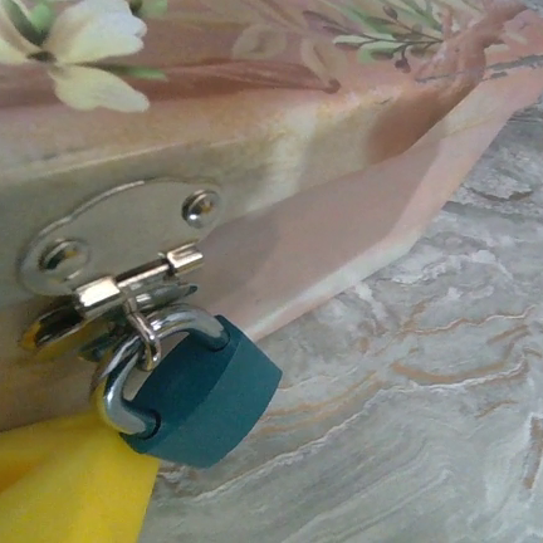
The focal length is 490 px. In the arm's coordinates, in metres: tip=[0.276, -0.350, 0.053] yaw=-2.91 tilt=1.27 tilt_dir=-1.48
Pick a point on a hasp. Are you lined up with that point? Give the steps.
Hasp: pixel (109, 273)
Where the gripper would land if lowered vertically: (291, 483)
Error right in the picture ~ -0.047 m
Error up in the picture ~ 0.000 m
Picture right, in the arm's axes = (cos(yaw), sin(yaw)) = (cos(-2.91), sin(-2.91)) = (-0.973, -0.230)
Picture up, in the arm's axes = (-sin(yaw), cos(yaw)) = (0.230, -0.973)
Move = error right * picture right + error up * picture up = -0.047 * (-0.973, -0.230) + 0.000 * (0.230, -0.973) = (0.046, 0.011) m
New position = tip + move = (0.276, -0.350) + (0.046, 0.011) = (0.322, -0.339) m
Distance to move = sqrt(0.046**2 + 0.011**2) = 0.047 m
Lined up (within 0.02 m)? 0.047 >= 0.02, so no
